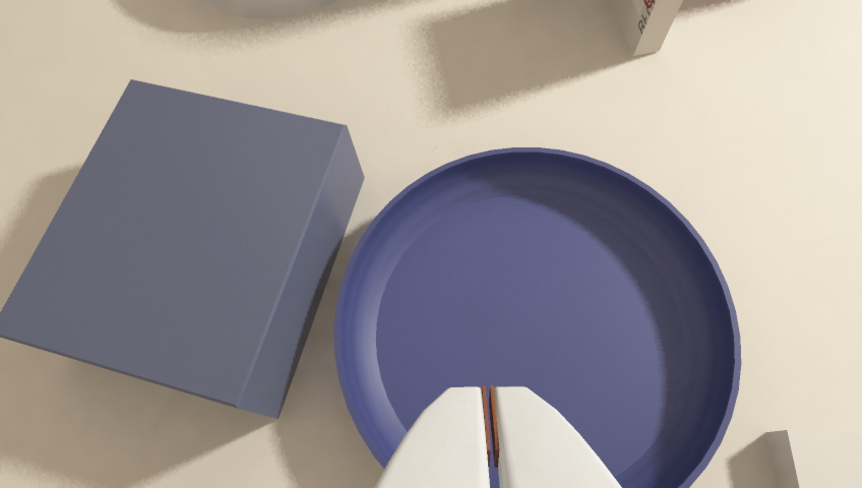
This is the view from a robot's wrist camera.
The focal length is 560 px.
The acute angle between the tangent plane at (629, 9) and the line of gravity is 0°.
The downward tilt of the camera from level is 68°.
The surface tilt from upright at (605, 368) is 90°.
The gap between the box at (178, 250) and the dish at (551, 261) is 11 mm.
